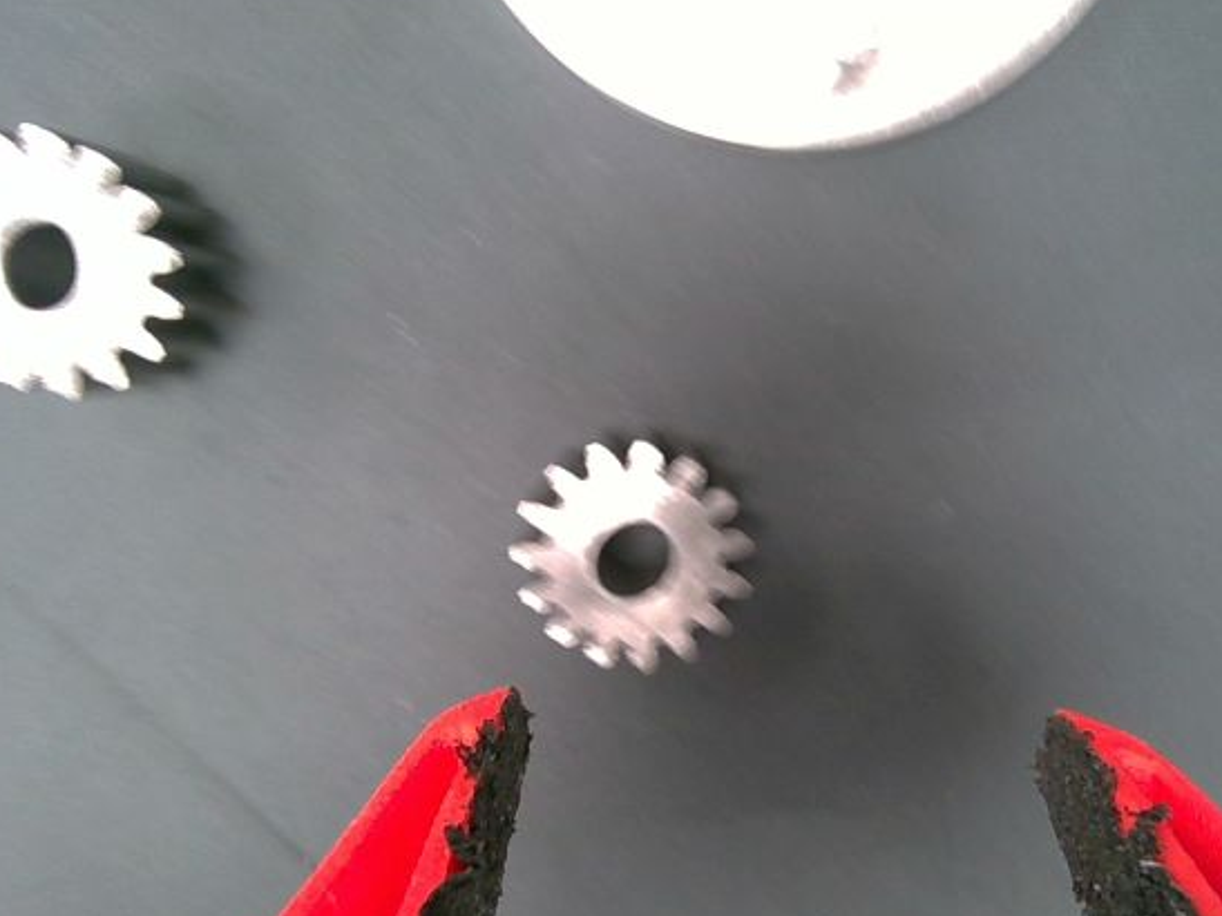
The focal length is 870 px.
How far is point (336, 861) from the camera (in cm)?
7.0
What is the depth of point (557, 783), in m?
0.188
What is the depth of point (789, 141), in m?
0.159
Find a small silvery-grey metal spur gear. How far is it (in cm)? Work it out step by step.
Position in the image: (648, 499)
Endpoints: (581, 649), (683, 456)
Size in the image = √((683 − 581)² + (649 − 456)²) = 218 px
Actual size ≈ 4.1 cm
Distance = focal length × actual size ÷ size in the image = 870 × 4.1 ÷ 218 = 16.4 cm
